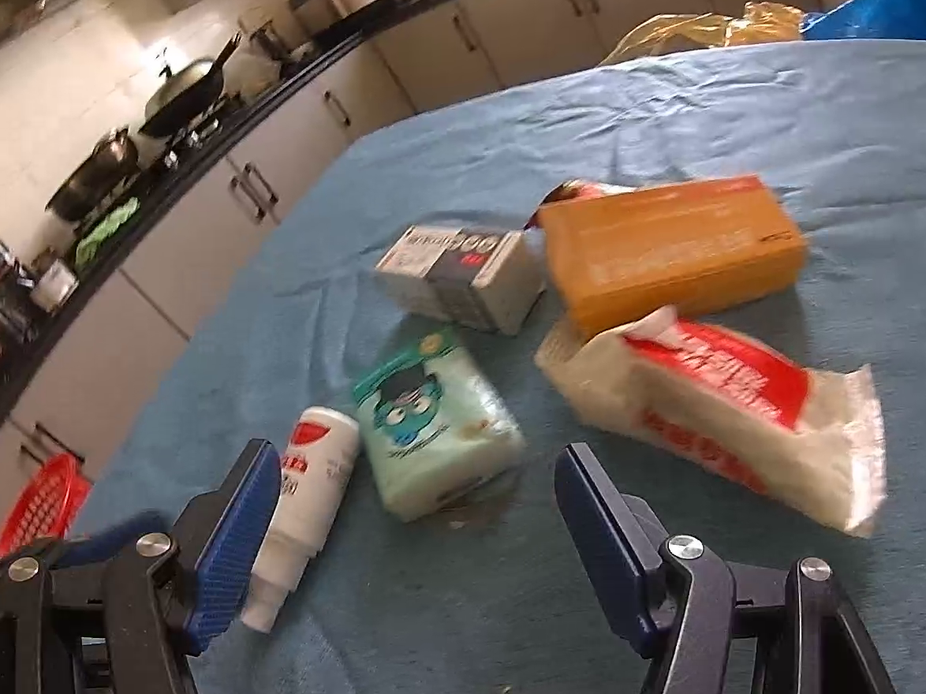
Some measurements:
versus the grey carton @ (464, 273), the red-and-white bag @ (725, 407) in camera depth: closer
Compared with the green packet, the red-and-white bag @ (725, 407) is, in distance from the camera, closer.
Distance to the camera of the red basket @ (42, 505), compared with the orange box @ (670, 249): farther.
